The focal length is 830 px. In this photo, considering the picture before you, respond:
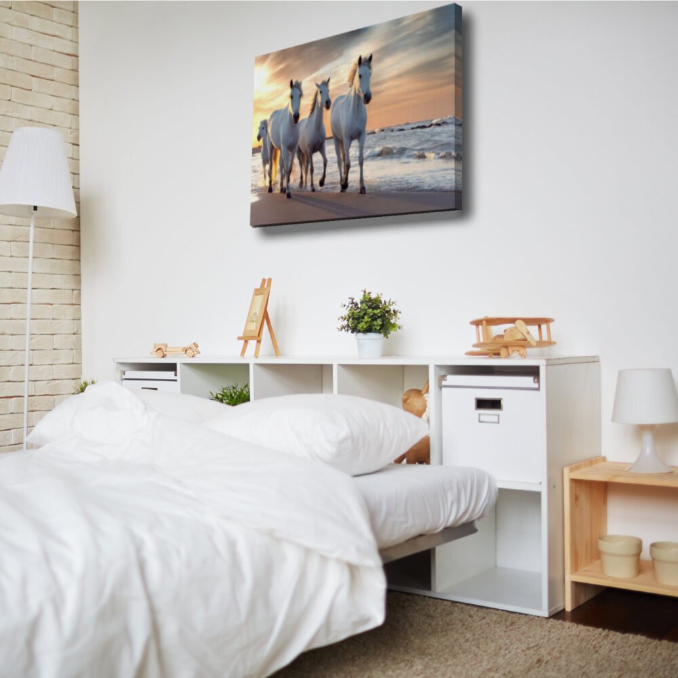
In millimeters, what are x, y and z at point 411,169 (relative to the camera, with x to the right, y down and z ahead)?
(259, -606, 2977)

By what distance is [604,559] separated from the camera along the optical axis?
2453 millimetres

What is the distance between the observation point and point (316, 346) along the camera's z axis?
3.35 meters

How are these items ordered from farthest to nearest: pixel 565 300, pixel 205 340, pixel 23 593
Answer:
pixel 205 340 > pixel 565 300 > pixel 23 593

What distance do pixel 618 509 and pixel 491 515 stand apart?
427 mm

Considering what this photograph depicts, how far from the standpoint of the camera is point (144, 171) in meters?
3.96

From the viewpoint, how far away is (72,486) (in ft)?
5.78

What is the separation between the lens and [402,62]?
3.01 meters

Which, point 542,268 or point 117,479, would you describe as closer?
point 117,479

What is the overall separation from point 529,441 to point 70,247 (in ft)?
8.81

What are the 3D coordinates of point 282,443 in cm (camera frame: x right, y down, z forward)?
(-14, 26, 208)

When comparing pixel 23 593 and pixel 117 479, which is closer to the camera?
pixel 23 593

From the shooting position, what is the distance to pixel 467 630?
2256 millimetres

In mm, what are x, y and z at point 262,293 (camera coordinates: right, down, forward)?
(-307, -183, 3312)

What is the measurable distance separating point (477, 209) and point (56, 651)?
2130 millimetres

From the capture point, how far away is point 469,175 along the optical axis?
295cm

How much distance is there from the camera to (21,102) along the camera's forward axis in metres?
3.96

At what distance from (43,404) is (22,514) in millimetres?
2610

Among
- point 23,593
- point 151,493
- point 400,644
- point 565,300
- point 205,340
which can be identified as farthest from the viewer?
point 205,340

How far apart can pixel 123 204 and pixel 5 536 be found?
2.83 metres

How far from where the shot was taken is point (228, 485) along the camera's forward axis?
5.60ft

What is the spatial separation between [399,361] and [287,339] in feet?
2.91
